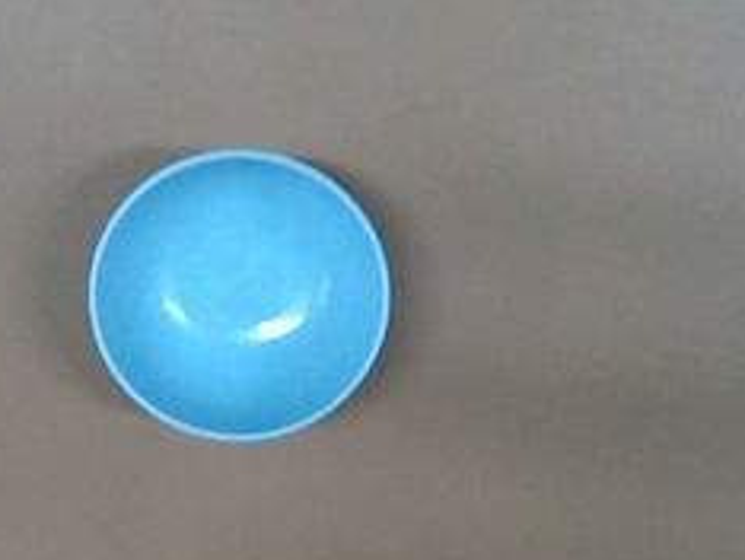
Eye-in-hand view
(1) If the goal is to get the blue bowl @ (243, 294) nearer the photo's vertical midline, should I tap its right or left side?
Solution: left
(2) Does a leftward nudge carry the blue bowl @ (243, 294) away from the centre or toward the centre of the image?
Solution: away from the centre
